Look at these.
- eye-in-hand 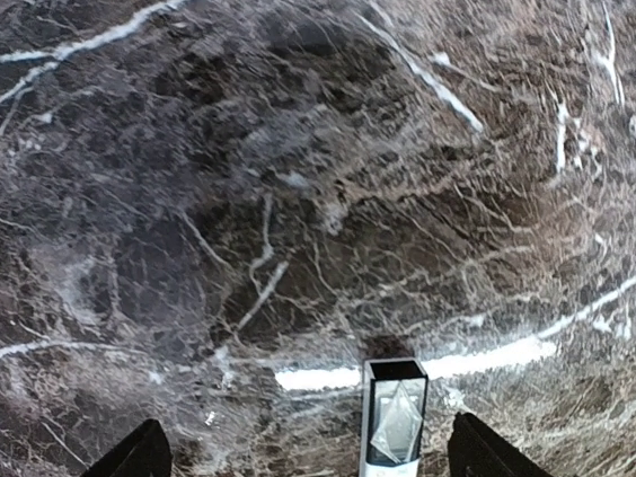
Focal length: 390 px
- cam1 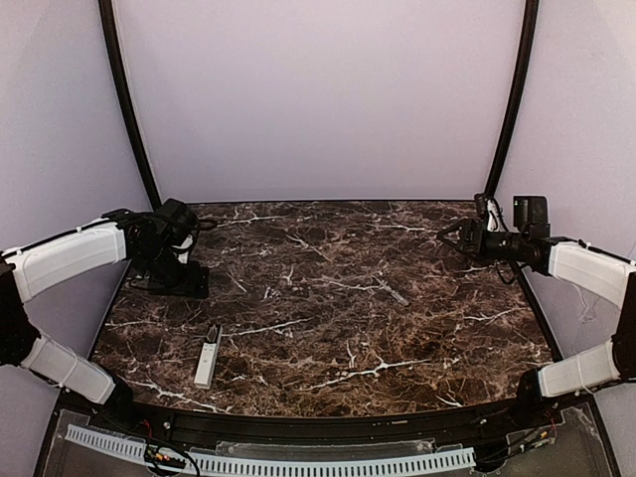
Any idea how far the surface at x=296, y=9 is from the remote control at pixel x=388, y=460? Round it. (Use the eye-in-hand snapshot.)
24 cm
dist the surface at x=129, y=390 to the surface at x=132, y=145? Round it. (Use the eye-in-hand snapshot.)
14 cm
